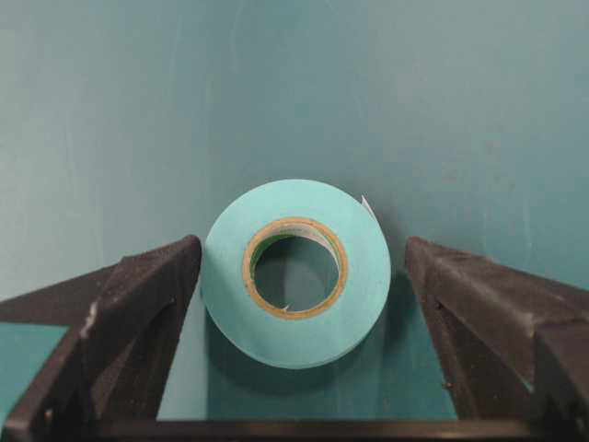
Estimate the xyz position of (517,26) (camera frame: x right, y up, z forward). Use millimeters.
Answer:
(78, 70, 205)

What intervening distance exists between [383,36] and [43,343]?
0.161 meters

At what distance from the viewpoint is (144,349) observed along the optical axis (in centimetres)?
12.7

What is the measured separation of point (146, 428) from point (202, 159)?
0.115m

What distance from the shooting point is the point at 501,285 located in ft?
0.355

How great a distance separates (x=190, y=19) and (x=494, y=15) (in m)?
0.106

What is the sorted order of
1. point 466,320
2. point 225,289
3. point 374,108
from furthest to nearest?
point 374,108 → point 225,289 → point 466,320

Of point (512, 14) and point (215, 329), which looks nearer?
point (215, 329)

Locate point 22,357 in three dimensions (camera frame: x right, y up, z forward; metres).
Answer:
(-0.036, -0.017, 0.080)

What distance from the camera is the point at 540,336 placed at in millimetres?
86

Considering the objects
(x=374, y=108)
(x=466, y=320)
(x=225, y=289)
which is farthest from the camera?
(x=374, y=108)

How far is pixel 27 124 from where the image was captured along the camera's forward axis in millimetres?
199

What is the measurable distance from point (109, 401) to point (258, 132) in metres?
0.104

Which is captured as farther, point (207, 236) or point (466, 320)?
point (207, 236)

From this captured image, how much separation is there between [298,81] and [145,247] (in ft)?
0.245

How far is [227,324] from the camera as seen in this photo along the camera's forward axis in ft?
0.541

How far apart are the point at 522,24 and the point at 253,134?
0.329 feet

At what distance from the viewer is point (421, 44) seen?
20.4 centimetres

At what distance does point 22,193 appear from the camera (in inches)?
7.52

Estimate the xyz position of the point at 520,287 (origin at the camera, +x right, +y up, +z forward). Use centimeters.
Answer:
(4.1, -1.0, 10.7)

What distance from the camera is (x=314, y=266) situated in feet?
0.590

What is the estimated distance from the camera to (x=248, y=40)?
0.207 metres

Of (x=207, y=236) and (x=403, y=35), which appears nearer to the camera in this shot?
(x=207, y=236)
